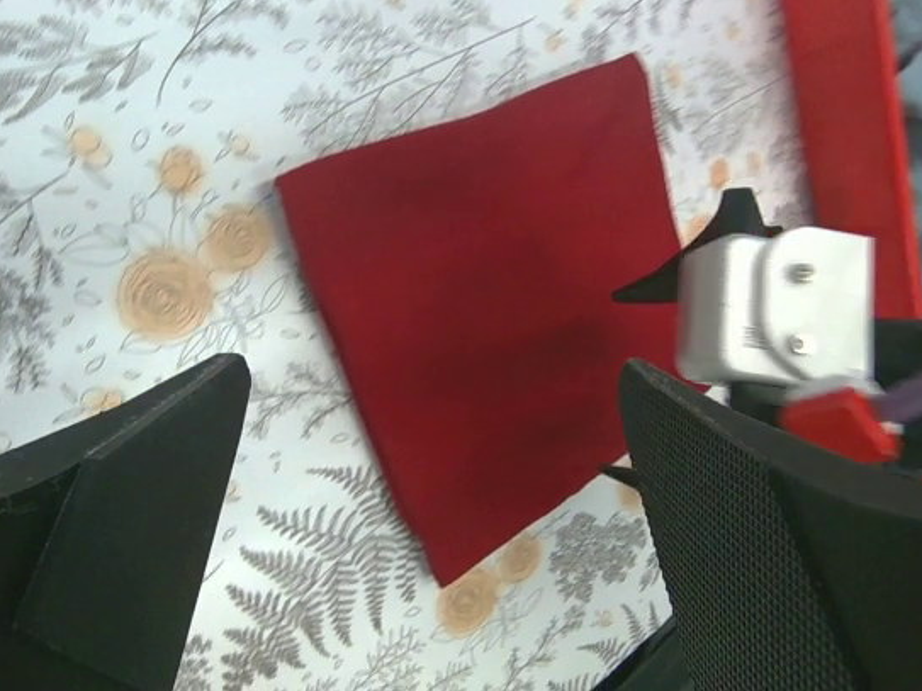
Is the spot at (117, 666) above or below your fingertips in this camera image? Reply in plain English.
The spot at (117, 666) appears below the fingertips in the camera image.
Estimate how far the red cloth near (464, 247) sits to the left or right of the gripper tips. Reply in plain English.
Measured sideways from the fingers, the position of the red cloth is 1.7cm to the right.
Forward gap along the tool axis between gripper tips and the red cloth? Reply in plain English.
Projected onto the approach axis, the distance from the fingertips to the red cloth comes to 16.5cm.
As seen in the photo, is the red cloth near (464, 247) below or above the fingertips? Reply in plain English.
In the photo, the red cloth near (464, 247) is above the fingertips.
